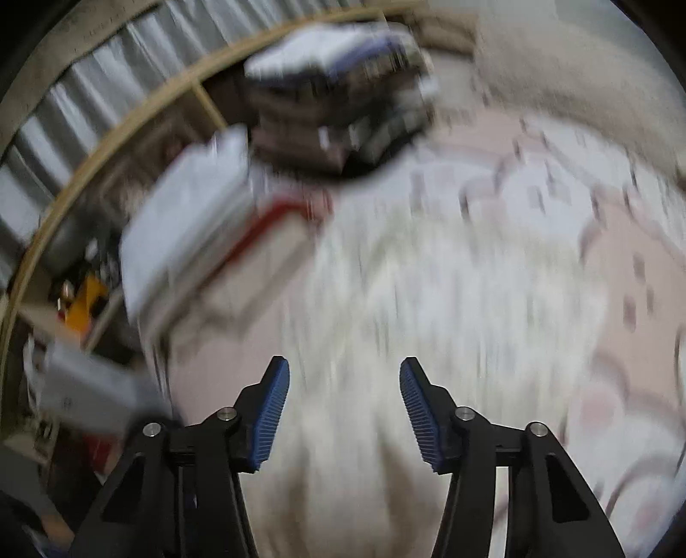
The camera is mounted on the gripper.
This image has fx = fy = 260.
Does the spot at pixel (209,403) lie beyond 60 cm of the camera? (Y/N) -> N
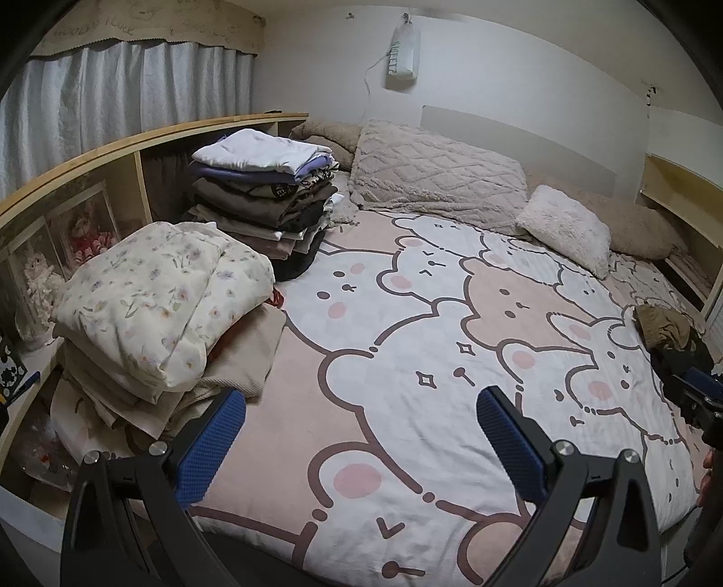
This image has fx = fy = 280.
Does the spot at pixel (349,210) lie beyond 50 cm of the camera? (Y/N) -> Y
